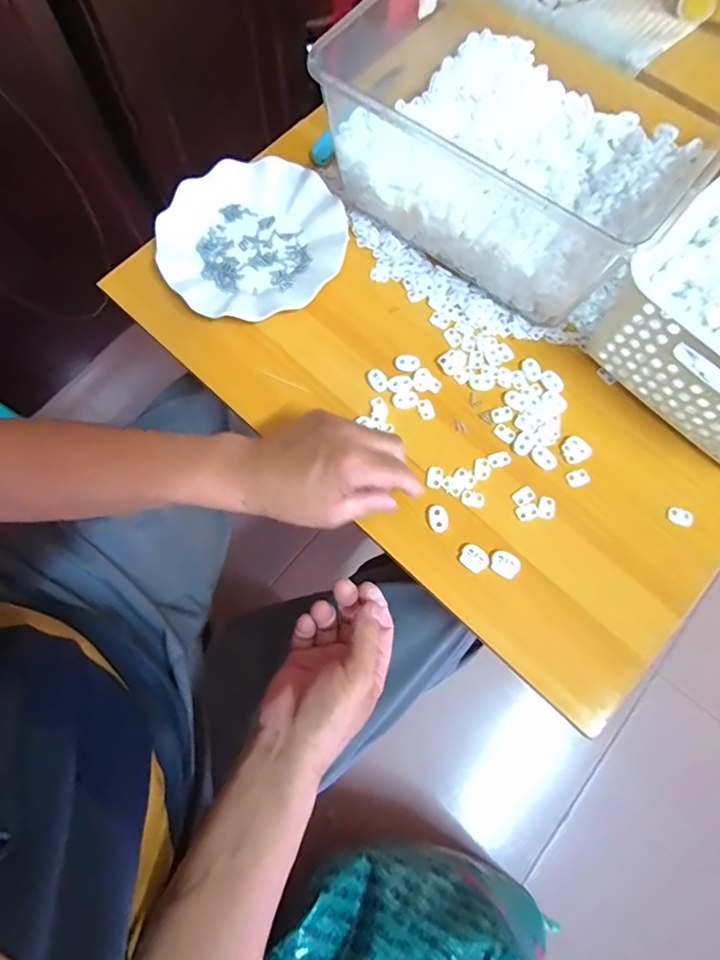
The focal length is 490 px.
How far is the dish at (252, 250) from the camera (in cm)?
49.3
